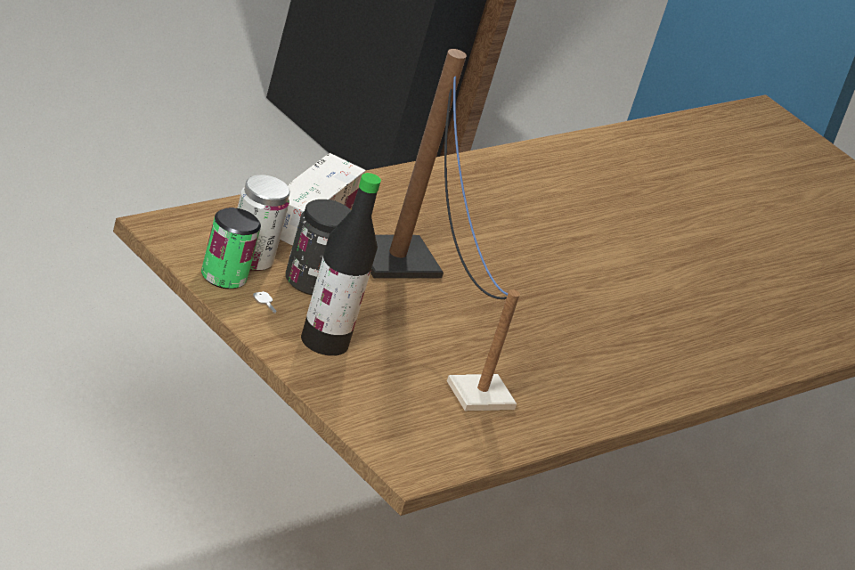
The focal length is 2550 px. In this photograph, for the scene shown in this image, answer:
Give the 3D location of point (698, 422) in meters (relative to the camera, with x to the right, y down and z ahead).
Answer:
(0.434, 0.220, 4.071)

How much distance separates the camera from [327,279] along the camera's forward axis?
385.4 cm

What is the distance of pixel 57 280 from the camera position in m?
4.992

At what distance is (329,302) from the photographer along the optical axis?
3.868 meters

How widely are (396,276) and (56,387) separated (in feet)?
2.825

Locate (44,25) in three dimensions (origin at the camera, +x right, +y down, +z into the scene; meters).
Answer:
(-0.880, -0.596, 5.845)

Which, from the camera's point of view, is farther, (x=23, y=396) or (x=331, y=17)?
(x=331, y=17)

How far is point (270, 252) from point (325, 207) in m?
0.118

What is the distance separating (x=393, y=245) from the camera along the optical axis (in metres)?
4.179

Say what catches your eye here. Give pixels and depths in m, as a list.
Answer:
- bottle (343, 275): 3.839 m
- key (264, 299): 3.996 m

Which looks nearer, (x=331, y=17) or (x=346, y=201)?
(x=346, y=201)

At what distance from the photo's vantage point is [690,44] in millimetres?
5356

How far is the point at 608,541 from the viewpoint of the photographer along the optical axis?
15.539 ft

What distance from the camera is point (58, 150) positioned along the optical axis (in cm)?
539.9

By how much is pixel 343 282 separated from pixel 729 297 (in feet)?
2.758

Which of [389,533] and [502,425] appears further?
[389,533]

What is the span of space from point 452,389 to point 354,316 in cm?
19.1

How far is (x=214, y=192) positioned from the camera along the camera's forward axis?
5.419 m
